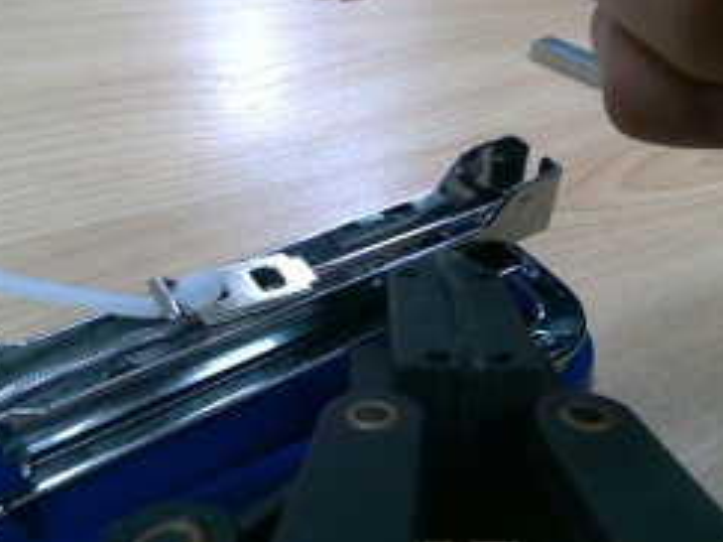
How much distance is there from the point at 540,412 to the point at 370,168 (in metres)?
0.14

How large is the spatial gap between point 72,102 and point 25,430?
0.17 m

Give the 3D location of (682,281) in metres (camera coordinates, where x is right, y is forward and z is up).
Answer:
(0.082, 0.163, -0.003)

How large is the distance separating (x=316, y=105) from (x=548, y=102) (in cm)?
8.8

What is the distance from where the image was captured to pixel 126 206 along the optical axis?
0.18m

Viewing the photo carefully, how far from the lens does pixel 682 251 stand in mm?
173

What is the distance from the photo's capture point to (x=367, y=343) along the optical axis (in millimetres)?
90

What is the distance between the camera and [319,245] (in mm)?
99

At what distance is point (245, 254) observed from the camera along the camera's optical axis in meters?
0.16

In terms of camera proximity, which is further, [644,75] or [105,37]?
[105,37]

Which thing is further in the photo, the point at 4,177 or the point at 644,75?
the point at 4,177

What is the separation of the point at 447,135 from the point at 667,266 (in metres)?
0.08

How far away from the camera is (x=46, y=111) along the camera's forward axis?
0.706 feet

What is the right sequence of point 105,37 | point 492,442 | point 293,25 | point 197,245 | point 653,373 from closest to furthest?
1. point 492,442
2. point 653,373
3. point 197,245
4. point 105,37
5. point 293,25

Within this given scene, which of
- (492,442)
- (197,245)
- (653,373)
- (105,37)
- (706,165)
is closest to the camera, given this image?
(492,442)

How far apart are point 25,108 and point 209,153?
0.07 metres

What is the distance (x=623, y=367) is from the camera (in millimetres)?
139

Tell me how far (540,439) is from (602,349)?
0.08 metres

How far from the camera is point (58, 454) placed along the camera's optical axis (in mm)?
78

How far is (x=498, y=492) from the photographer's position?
2.99 inches

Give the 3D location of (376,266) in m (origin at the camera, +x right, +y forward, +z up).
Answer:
(0.002, 0.097, 0.001)

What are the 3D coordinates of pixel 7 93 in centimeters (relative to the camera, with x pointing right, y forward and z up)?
(-12.2, 22.4, 6.1)

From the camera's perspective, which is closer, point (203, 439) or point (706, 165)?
point (203, 439)
